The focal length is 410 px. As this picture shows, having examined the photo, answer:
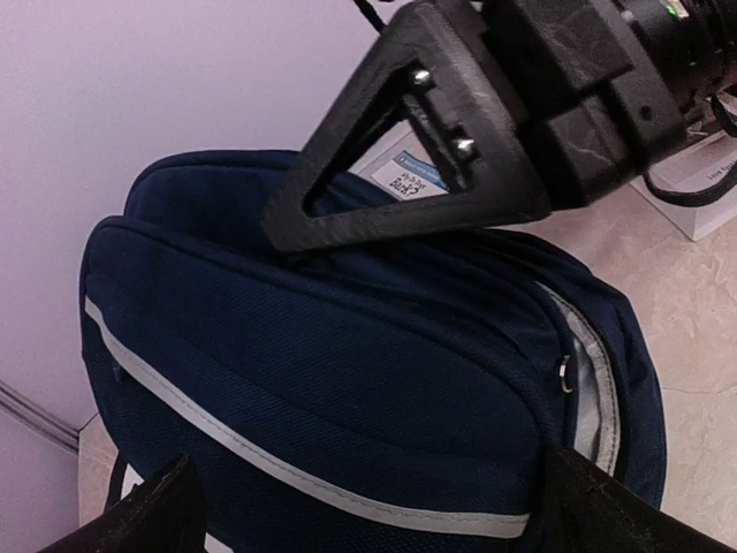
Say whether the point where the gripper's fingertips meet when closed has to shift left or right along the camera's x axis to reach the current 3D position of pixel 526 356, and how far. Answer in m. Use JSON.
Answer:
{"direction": "right", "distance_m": 0.045}

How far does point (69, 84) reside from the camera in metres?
0.385

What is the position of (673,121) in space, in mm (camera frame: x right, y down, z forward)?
(63, -32, 64)

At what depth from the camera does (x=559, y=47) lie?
0.069m

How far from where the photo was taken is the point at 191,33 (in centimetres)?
43.9

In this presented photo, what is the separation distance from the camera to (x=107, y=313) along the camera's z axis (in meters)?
0.149

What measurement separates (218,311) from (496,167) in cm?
9.5

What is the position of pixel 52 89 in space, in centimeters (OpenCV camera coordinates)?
(-41.2, -24.4, 37.6)

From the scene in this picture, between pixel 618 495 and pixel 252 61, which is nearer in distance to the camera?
pixel 618 495

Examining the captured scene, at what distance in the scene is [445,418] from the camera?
0.104 m

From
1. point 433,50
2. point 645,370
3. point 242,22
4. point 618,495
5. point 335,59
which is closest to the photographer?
point 618,495

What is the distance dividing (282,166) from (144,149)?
1.532 feet

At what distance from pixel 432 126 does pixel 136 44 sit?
51.0 cm

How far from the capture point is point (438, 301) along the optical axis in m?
0.118

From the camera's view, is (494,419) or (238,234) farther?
(238,234)

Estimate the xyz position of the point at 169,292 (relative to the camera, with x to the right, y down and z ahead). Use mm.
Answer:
(-73, 5, 137)

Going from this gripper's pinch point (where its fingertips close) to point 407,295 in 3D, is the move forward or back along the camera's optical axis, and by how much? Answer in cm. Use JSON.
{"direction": "forward", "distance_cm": 2.4}

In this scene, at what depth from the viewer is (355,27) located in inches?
21.18

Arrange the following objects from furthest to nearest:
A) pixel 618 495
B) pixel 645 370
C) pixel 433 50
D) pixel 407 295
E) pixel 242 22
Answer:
pixel 242 22, pixel 645 370, pixel 407 295, pixel 433 50, pixel 618 495

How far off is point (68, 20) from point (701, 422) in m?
0.752

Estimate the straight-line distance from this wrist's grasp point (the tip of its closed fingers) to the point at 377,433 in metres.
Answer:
0.015

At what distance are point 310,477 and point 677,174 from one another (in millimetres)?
356

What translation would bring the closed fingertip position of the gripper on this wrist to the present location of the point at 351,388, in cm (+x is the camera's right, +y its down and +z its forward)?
(-0.6, -2.0, 1.6)

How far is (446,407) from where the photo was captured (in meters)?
0.104

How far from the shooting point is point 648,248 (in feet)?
0.949

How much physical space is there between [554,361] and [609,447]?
0.084 meters

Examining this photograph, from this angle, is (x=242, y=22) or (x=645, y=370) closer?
(x=645, y=370)
